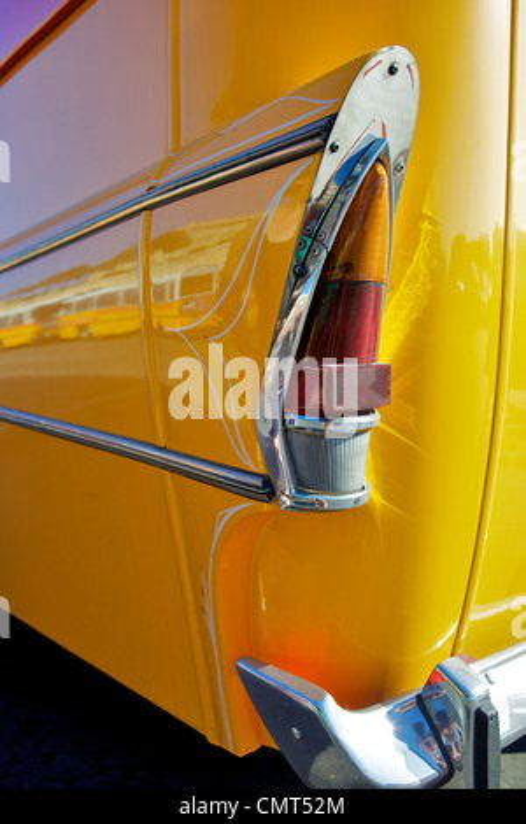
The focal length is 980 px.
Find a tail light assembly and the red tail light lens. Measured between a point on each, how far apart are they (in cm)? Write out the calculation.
Tail light assembly: pixel (339, 298), depth ~ 74.0 cm
Red tail light lens: pixel (355, 295), depth ~ 74.1 cm
Difference in the image plane ~ 1.2 cm
Depth difference = 74.1 - 74.0 = 0.1 cm
Distance = sqrt(difference in the image plane**2 + depth difference**2) = sqrt(1.2**2 + 0.1**2) = 1.2 cm
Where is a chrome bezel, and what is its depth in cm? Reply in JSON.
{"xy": [326, 207], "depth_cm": 72.1}
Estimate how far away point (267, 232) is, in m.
0.766
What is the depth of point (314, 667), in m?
0.840
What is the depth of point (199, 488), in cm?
85.5
